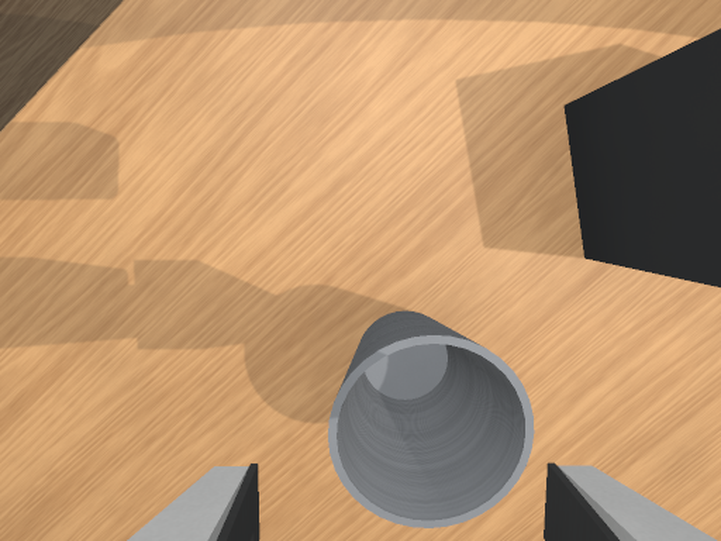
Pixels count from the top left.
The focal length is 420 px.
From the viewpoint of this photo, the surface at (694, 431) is 9.1 in away.
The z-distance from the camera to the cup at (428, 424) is 7.8 in.
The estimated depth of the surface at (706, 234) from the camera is 5.4 in.
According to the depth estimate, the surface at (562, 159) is 8.2 in from the camera.
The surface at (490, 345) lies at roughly 8.7 in from the camera.
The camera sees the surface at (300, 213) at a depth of 8.3 in.
